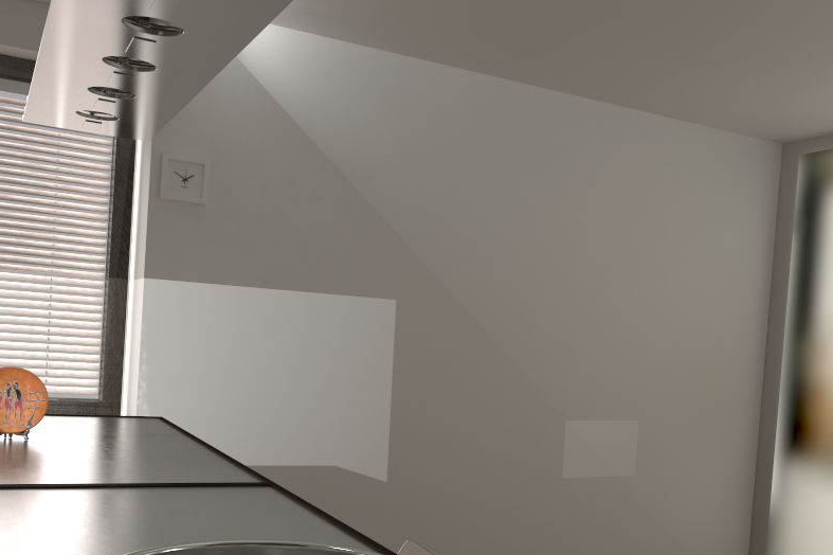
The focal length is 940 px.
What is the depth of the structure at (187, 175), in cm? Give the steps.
Opposite edges: (185, 157), (185, 202)
Actual size: about 18.1 cm
Apparent size = 202 - 157 = 45 px
Depth = focal length * actual size / apparent size = 940 * 18.1 / 45 = 378.1 cm
